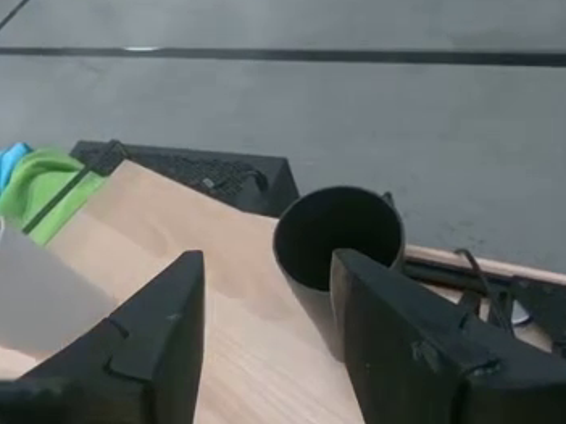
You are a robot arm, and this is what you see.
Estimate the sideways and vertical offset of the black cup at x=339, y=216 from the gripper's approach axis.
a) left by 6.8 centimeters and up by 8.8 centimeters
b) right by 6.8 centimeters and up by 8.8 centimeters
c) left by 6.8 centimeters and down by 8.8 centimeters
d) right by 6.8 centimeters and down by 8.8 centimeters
d) right by 6.8 centimeters and down by 8.8 centimeters
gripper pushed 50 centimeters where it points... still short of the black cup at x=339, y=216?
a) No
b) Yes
a) No
